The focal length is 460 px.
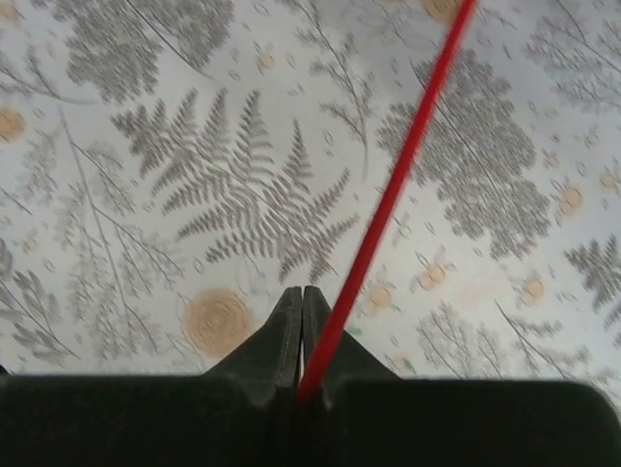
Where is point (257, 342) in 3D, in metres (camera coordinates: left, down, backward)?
(0.011, 0.023, -0.095)

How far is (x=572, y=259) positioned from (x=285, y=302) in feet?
0.749

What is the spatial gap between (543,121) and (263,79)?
0.172 meters

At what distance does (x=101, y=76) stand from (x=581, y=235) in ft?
1.006

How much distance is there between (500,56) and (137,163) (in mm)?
229

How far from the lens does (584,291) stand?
28.0 centimetres

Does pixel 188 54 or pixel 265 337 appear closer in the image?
pixel 265 337

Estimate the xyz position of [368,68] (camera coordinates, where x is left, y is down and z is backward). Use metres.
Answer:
(-0.035, -0.099, -0.278)

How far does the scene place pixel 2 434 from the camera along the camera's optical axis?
0.031 metres

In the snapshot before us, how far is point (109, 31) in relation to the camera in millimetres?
275

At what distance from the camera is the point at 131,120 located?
0.275 m

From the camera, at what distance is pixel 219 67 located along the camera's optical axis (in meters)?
0.276

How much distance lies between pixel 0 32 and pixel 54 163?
0.281 feet

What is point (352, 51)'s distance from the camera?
27.8cm

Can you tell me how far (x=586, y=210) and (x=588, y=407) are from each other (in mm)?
291

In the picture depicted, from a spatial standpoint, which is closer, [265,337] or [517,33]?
[265,337]

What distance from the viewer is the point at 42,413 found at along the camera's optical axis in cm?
3.2

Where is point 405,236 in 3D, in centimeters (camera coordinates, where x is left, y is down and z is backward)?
(-5.7, 0.2, -27.8)

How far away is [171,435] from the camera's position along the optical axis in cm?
3.1

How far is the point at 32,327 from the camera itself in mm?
273
